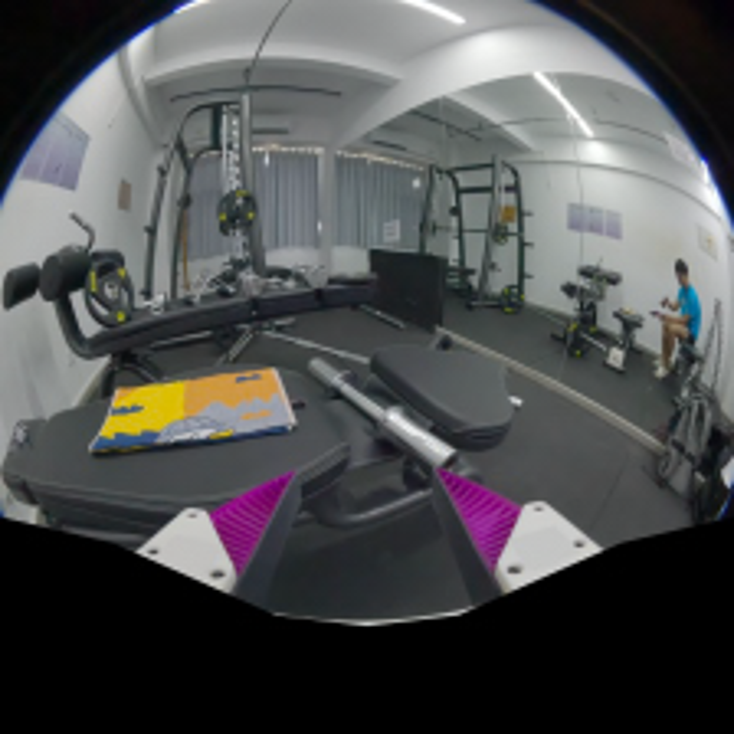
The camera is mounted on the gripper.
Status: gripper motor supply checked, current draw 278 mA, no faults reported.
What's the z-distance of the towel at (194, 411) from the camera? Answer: approximately 0.39 metres
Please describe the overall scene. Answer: The scene is an indoor gym with white walls, a dark floor and a large mirror along one side. Padded black benches and a metal rack with weight plates occupy the room, and a colourful folded item rests on the nearest bench. A person in a blue top appears seated towards the right.
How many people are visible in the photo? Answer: One person is visible in the photo.
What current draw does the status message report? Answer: 278 mA
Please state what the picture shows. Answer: The picture shows a wide-angle view of a gym with exercise equipment, seen from behind a gripper with purple-lined fingers.
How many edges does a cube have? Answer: Twelve edges
